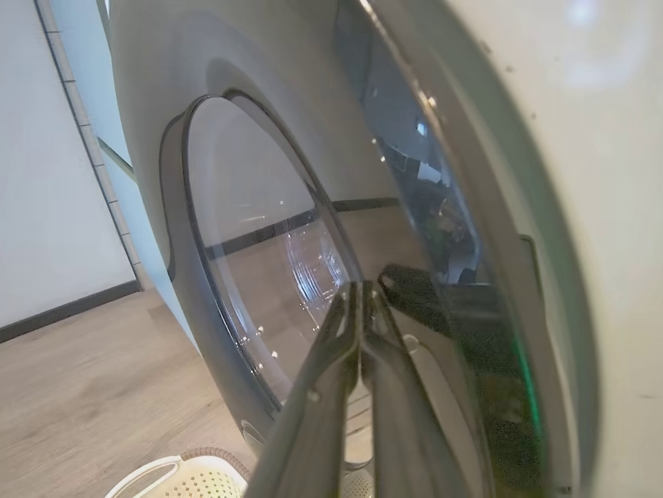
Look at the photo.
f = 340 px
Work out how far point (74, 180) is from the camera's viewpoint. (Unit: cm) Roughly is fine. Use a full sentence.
Point (74, 180) is at a depth of 93 centimeters.

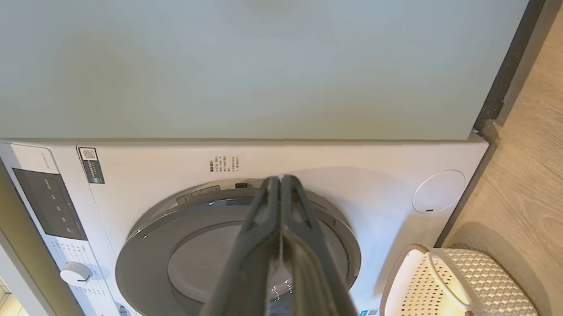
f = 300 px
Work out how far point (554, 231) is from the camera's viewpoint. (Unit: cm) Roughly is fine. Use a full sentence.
Point (554, 231) is at a depth of 45 centimeters.

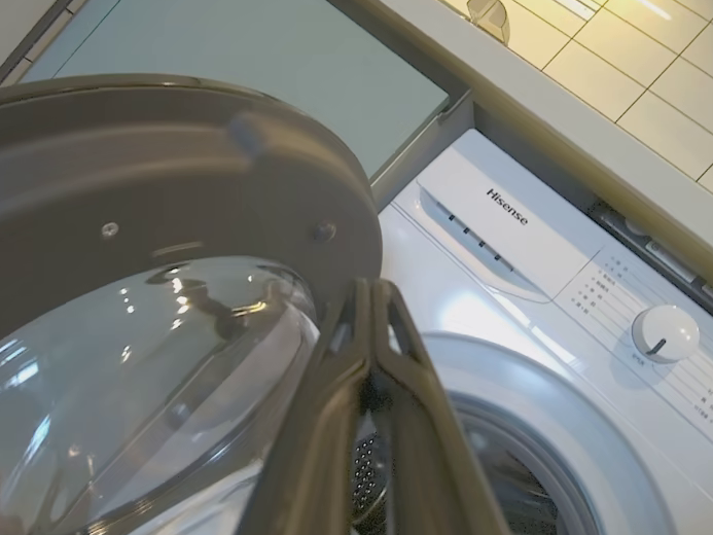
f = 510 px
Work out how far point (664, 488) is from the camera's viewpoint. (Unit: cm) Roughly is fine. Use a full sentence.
Point (664, 488) is at a depth of 46 centimeters.

